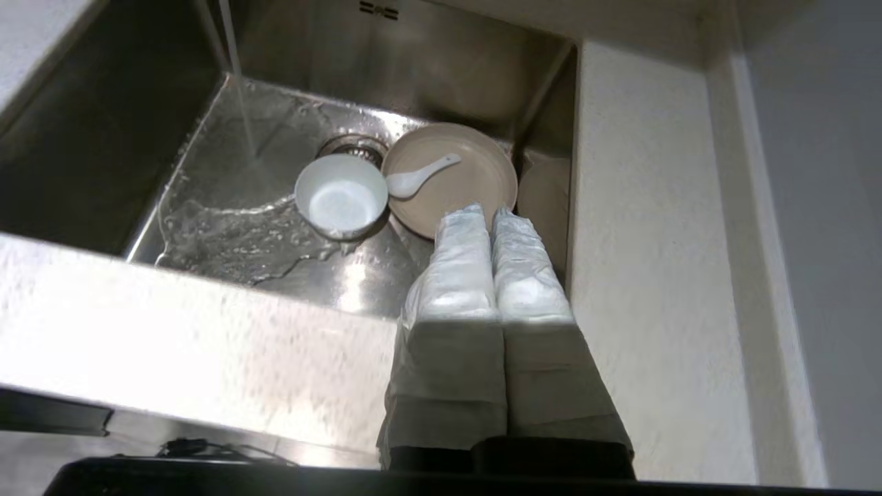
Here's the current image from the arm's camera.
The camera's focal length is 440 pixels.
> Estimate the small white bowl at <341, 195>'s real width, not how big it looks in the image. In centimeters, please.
12.5 cm
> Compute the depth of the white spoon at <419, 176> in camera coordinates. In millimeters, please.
664 mm
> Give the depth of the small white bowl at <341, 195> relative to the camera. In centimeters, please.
63.2 cm
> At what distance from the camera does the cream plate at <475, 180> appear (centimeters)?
67.9 cm
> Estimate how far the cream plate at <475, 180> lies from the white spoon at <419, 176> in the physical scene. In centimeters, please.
8.6 cm
